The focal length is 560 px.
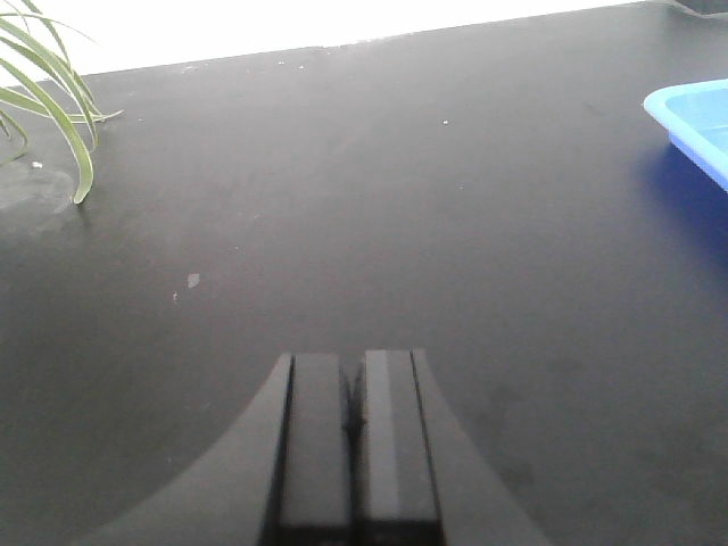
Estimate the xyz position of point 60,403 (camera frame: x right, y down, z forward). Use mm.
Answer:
(-157, 82, 303)

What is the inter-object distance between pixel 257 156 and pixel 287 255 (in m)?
0.17

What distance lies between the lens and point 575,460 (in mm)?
238

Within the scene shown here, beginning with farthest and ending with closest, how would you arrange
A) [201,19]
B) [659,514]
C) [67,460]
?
[201,19], [67,460], [659,514]

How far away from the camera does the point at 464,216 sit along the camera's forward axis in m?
0.39

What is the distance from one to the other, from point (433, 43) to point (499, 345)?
51.9 centimetres

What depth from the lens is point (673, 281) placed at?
12.40 inches

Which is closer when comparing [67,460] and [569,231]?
[67,460]

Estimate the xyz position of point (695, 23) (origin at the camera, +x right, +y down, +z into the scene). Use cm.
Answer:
(39.8, -26.4, 65.5)

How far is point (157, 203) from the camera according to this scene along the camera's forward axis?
470 mm

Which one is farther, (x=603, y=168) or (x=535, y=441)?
(x=603, y=168)

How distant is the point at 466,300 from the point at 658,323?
97 mm

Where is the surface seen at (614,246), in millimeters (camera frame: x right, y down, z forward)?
(160, -2, 346)

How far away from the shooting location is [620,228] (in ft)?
1.18

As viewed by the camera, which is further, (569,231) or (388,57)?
(388,57)

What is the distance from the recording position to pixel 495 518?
6.9cm

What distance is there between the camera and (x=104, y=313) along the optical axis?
361 mm

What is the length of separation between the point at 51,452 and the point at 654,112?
0.44 meters

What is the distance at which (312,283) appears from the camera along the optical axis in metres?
0.36

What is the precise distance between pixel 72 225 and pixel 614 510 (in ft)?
1.39

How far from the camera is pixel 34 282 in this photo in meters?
0.40

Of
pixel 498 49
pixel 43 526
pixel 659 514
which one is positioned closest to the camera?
pixel 659 514

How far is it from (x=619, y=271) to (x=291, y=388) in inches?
11.06
